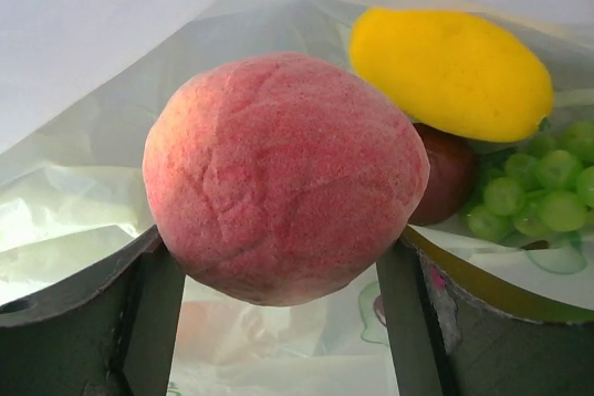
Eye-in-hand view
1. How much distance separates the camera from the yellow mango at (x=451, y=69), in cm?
20.6
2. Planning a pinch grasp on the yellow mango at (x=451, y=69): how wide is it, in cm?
6.0
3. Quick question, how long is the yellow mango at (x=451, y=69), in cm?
10.6
